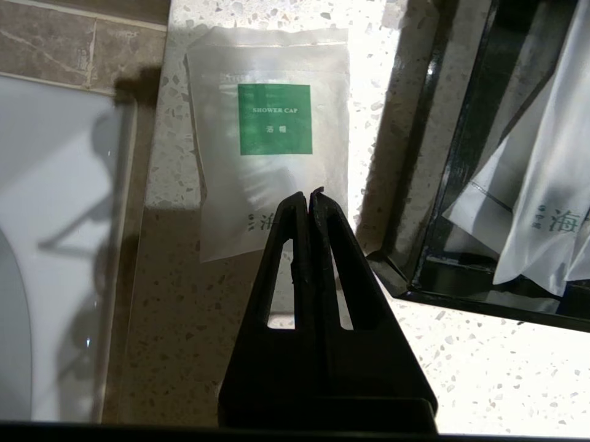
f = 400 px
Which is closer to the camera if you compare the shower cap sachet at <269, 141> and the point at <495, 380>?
the shower cap sachet

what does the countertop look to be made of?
It looks like terrazzo or a similar speckled stone.

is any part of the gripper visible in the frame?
Yes, its black fingers are.

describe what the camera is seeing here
A black gripper points at a frosted packet with a green label on a speckled countertop, between a white basin-like fixture and a black-edged tray holding more packets.

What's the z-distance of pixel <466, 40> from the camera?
15.3 cm

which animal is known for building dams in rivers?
Beavers are known for building dams.

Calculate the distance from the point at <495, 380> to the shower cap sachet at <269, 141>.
16.9 cm

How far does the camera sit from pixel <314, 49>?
16.7 cm

